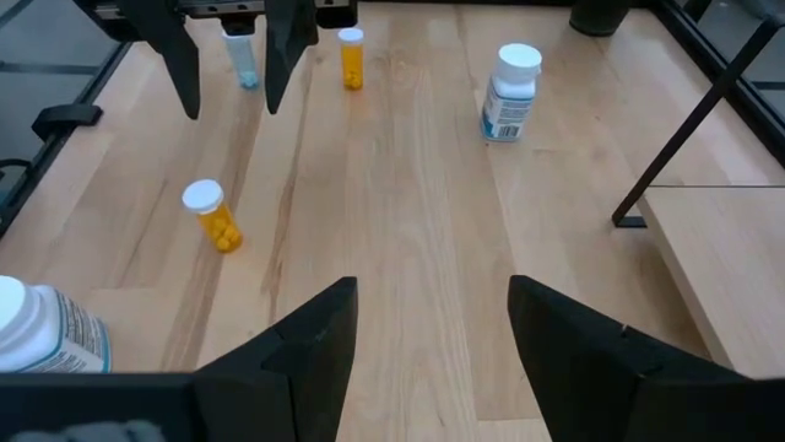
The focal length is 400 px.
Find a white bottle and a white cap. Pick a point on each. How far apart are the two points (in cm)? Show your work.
White bottle: pixel (513, 79), depth ≈ 35.6 cm
White cap: pixel (202, 195), depth ≈ 27.6 cm
Gap across the image ≈ 26.5 cm
Depth gap = 35.6 − 27.6 = 8.0 cm
Distance = √(gap across the image² + depth gap²) = √(26.5² + 8.0²) = 27.7 cm
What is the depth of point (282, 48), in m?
0.254
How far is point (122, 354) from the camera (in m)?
0.269
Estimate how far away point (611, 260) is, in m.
0.327
